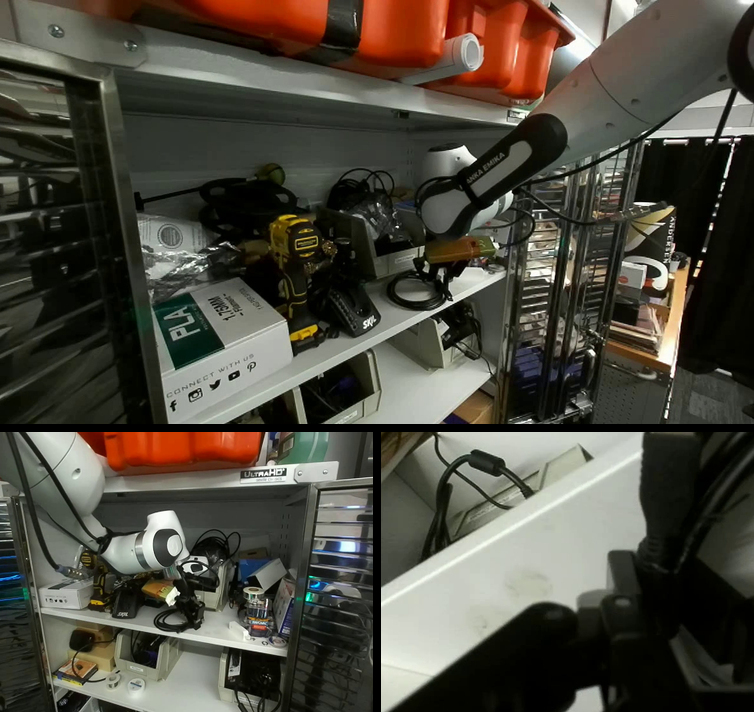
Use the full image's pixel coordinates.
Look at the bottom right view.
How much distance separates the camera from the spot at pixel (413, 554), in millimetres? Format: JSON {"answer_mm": 508}
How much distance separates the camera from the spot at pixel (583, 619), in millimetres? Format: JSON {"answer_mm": 126}
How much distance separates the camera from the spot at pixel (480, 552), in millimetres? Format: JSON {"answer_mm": 171}
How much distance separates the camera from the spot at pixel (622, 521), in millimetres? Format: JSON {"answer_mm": 155}
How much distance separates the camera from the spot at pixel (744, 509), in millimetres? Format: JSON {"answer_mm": 153}
